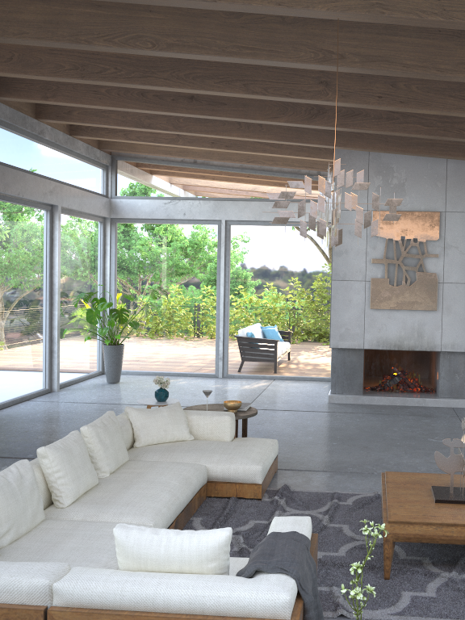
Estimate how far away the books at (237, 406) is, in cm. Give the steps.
Edges: (223, 405), (250, 405)
Physical size ≈ 26.4 cm
Apparent size = 250 - 223 = 27 px
Focal length ≈ 720 px
Distance = focal length · physical size / apparent size = 720 · 26.4 / 27 = 704.0 cm
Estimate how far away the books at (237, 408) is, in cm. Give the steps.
Edges: (224, 407), (251, 408)
Physical size ≈ 27.0 cm
Apparent size = √((251 - 224)² + (408 - 407)²) = 27 px
Distance = focal length · physical size / apparent size = 720 · 27.0 / 27 = 720.0 cm
